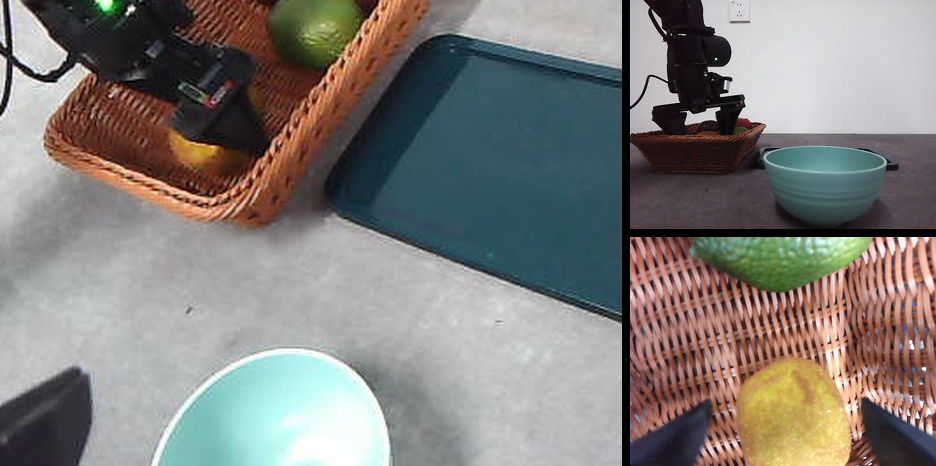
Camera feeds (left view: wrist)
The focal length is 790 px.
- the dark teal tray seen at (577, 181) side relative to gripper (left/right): right
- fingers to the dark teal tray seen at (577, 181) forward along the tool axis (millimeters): 337
